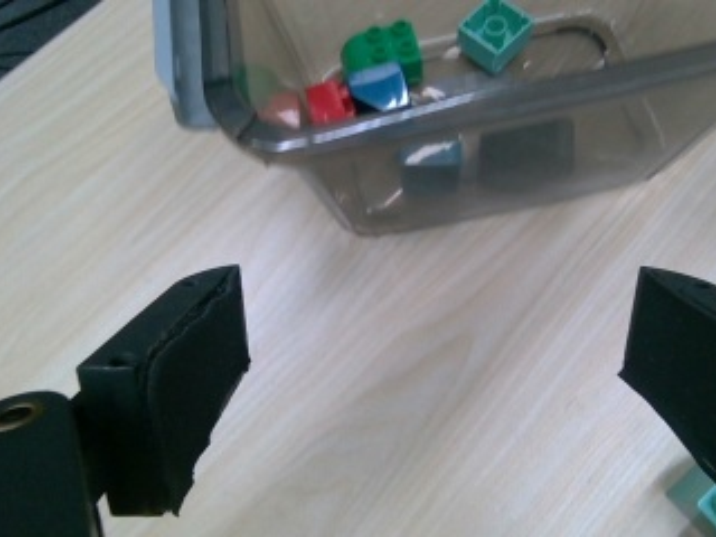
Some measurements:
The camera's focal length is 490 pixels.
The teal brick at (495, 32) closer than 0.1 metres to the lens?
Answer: no
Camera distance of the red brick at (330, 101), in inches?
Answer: 10.7 inches
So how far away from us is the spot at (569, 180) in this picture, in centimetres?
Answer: 23.4 centimetres
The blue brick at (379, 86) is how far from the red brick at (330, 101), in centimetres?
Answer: 2.9 centimetres
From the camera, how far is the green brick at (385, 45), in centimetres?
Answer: 28.7 centimetres
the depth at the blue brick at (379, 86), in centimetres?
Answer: 27.1 centimetres
